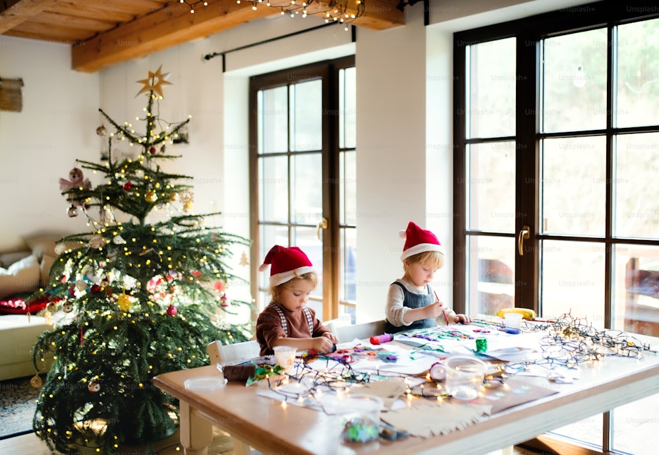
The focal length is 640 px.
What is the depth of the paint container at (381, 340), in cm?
235.4
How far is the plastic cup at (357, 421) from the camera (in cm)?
148.4
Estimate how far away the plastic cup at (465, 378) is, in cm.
176.9
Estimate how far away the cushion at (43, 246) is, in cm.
540.6
